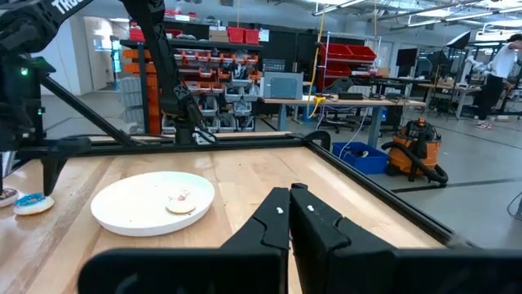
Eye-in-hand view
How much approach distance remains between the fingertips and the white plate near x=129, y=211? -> 0.269m.
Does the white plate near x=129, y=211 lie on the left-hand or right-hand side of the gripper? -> Left.
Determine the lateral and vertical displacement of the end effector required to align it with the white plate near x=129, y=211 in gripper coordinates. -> Left: 0.230m and down: 0.192m.
